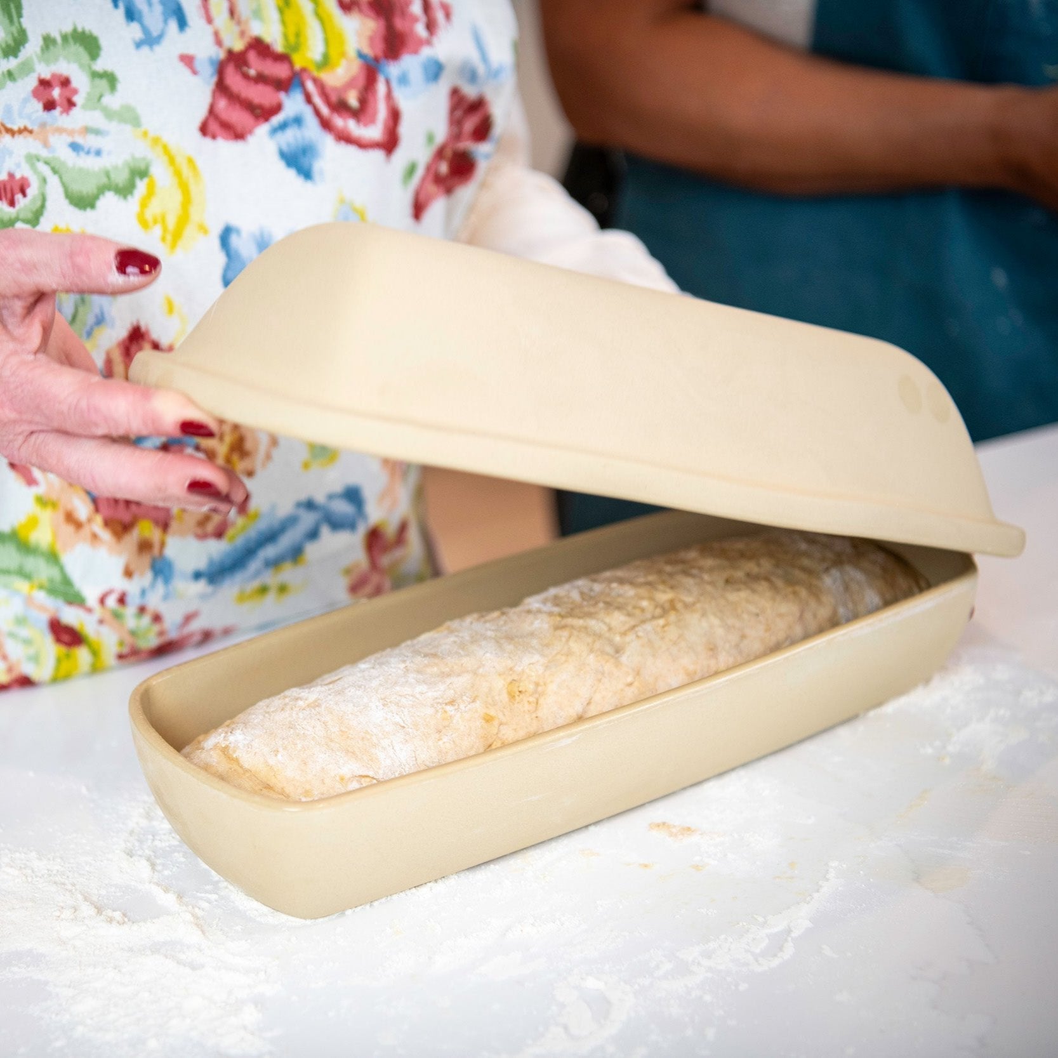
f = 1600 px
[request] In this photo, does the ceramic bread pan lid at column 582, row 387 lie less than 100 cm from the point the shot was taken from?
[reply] Yes.
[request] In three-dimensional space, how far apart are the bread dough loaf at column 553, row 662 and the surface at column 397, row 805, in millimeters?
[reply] About 116 mm, straight-line.
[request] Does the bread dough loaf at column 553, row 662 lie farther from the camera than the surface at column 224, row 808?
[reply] Yes.
